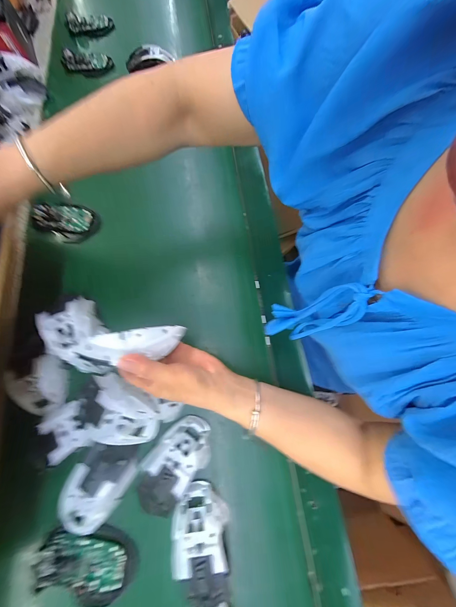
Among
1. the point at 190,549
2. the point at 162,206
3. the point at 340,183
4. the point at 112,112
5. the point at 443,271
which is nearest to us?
the point at 443,271

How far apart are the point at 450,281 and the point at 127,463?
0.39 metres

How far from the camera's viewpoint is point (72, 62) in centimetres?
50.6

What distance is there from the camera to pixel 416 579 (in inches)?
22.13

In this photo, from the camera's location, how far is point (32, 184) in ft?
0.75

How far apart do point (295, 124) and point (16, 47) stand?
687 millimetres

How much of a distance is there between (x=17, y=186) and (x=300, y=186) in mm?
287

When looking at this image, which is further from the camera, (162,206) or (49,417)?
(162,206)

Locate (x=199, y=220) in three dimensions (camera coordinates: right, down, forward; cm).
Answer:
(-6.1, -17.5, 46.6)

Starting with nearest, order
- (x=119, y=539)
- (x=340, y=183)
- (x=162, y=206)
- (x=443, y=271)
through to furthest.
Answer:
(x=443, y=271) → (x=340, y=183) → (x=119, y=539) → (x=162, y=206)

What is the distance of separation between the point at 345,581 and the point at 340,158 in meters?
0.47

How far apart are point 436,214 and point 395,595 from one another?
2.852 feet

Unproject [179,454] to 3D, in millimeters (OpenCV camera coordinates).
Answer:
(-62, 191, 293)

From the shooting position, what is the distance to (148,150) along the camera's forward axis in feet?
0.82

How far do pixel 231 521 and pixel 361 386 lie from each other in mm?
242

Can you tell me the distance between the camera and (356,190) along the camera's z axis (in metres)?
0.19

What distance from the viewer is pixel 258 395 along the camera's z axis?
275 millimetres

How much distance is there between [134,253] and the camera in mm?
464

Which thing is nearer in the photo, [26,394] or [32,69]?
[26,394]

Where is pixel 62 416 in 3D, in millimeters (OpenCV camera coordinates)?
(-222, 150, 304)

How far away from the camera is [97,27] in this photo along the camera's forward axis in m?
0.56

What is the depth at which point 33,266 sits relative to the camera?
1.218 feet

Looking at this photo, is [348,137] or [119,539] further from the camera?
[119,539]
